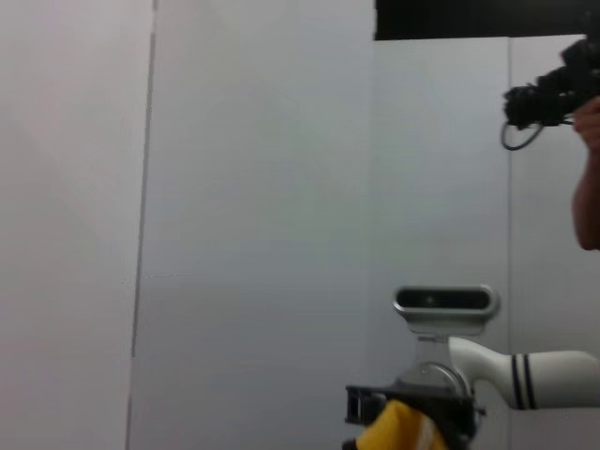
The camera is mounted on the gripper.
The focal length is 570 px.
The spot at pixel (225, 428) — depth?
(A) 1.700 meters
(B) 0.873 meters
B
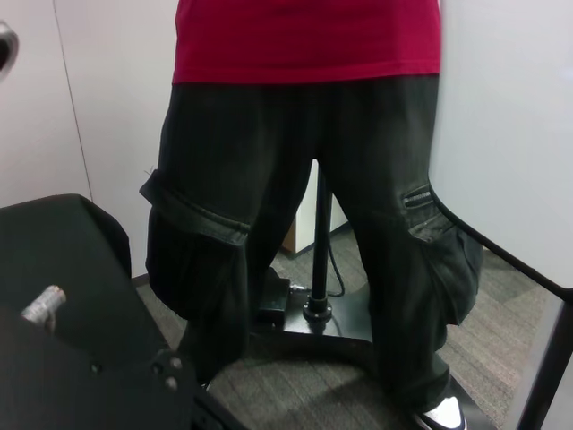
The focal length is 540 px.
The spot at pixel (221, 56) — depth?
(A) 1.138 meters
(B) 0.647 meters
B
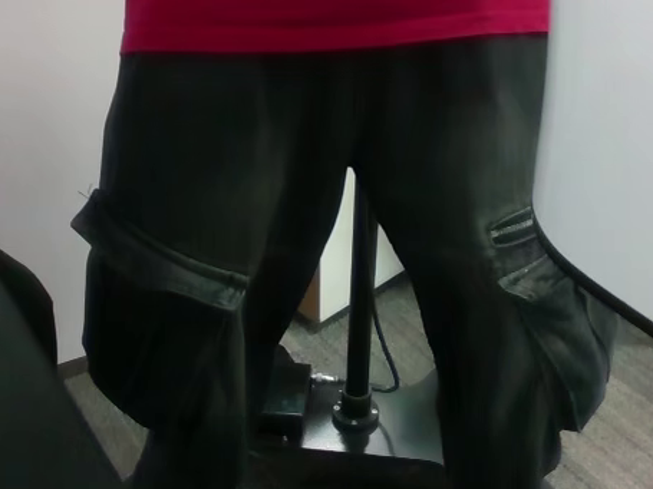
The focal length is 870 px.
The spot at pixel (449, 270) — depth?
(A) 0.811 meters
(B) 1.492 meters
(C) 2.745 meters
A
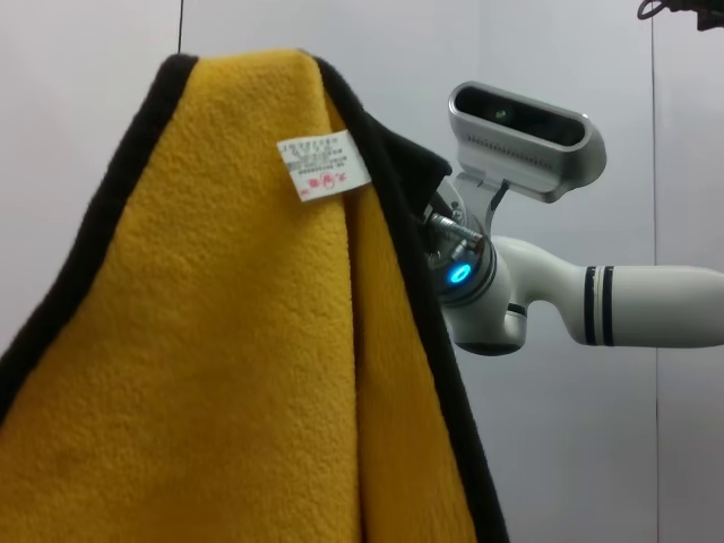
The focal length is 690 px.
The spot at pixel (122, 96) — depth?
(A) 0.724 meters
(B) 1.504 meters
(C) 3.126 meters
A
